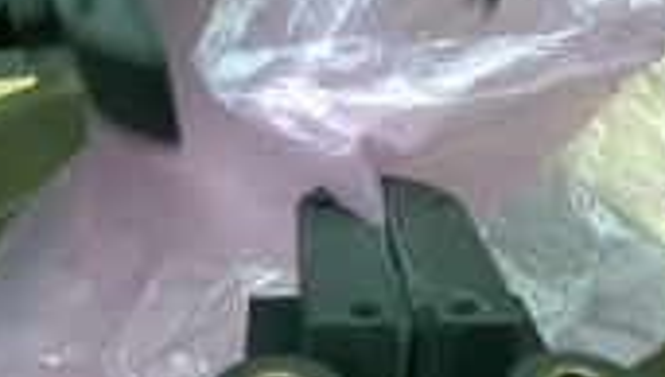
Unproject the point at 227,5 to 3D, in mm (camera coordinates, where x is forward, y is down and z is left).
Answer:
(150, -33, 19)

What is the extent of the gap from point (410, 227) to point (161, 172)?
0.214ft

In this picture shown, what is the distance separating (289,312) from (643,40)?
83 millimetres

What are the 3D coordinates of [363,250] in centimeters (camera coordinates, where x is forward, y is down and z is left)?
(9.6, 0.7, -0.3)

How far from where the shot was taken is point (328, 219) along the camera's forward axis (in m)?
0.109

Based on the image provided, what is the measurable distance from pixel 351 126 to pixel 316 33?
0.075 ft

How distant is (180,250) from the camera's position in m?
0.150

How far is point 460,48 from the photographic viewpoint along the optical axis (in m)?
0.134

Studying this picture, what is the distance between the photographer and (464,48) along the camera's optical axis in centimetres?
13.4

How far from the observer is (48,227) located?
16.4cm

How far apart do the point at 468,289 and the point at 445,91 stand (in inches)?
1.86

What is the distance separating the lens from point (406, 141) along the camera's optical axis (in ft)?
0.410

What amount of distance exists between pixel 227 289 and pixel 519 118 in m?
0.056

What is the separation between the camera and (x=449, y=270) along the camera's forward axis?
0.089 meters

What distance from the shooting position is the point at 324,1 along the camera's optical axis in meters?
0.138

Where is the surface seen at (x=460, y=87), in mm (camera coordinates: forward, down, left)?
(126, -15, -19)

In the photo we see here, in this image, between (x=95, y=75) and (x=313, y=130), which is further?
(x=313, y=130)

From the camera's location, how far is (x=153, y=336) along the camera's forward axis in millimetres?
143

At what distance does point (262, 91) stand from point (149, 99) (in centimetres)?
4.3
